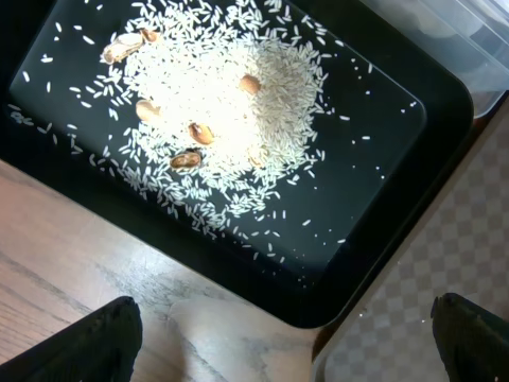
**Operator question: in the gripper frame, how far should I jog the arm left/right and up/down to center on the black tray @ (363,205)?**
5.9 cm to the right, 4.9 cm down

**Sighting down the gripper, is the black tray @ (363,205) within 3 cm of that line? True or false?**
false

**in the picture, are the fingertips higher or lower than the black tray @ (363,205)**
lower

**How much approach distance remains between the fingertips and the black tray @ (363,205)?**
~15.4 cm

